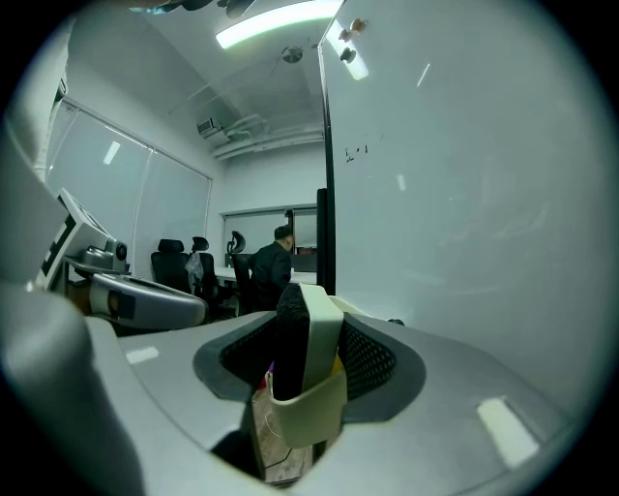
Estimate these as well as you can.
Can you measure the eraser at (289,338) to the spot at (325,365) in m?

0.03 m

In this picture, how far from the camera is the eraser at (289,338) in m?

0.08 m

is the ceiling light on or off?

the long ceiling light is switched on.

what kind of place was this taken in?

it looks like an office or workroom with desks and black rolling chairs.

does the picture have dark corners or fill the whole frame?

dark, rounded corners

